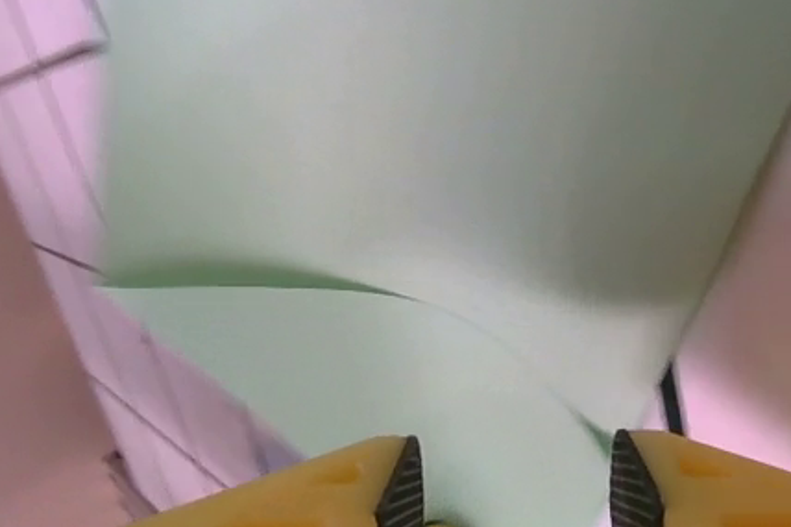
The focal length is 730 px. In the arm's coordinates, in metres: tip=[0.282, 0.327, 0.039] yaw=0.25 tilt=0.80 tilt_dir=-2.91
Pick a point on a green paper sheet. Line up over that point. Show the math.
Green paper sheet: at (472, 17)
Where the gripper would land: (647, 370)
Error right in the image ≈ -0.033 m
Error up in the image ≈ 0.049 m
Image right, in the arm's axes = (cos(yaw), sin(yaw)) = (cos(0.25), sin(0.25)) = (0.969, 0.247)
Image up, in the arm's axes = (-sin(yaw), cos(yaw)) = (-0.247, 0.969)
Move = error right × image right + error up × image up = -0.033 × (0.969, 0.247) + 0.049 × (-0.247, 0.969) = (-0.044, 0.039) m
Target = tip + move = (0.282, 0.327) + (-0.044, 0.039) = (0.238, 0.366) m
Length of the move = √((-0.044)² + 0.039²) = 0.059 m
Lined up already (within 0.02 m)? 0.059 ≥ 0.02, so no
